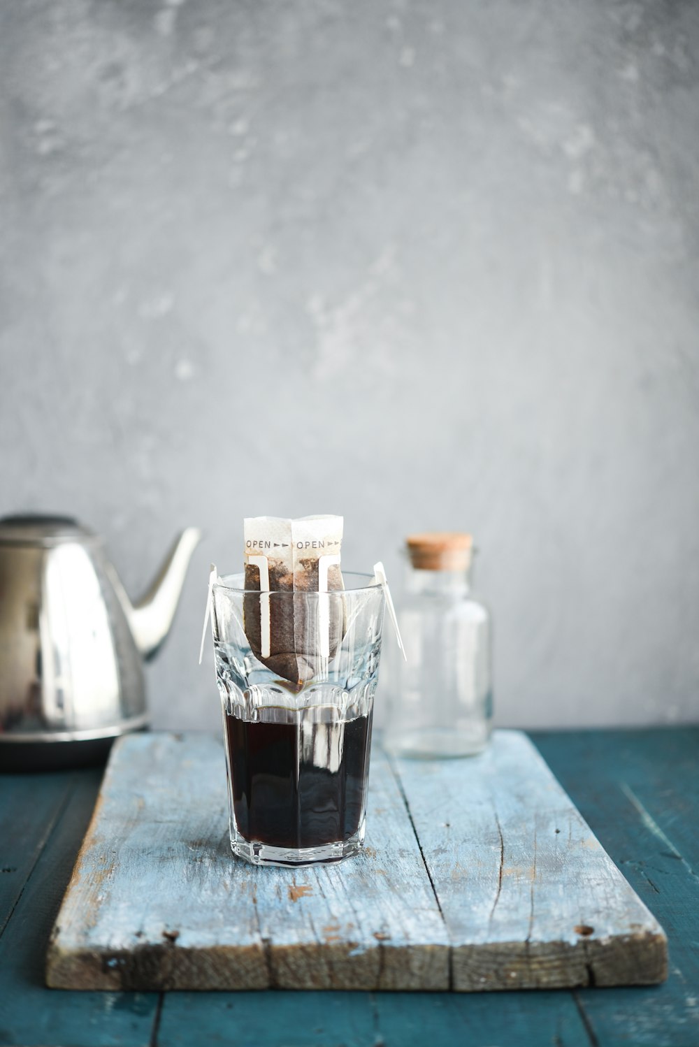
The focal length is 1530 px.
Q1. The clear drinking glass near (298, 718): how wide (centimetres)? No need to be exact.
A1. 7 cm.

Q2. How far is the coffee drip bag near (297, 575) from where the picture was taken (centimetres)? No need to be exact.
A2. 76 cm.

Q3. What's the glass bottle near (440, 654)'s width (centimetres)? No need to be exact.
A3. 6 cm.

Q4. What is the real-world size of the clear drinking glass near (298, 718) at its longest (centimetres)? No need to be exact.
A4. 14 cm.

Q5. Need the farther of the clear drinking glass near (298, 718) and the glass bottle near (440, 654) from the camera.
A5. The glass bottle.

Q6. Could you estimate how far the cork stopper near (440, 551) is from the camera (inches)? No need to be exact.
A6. 38 in.

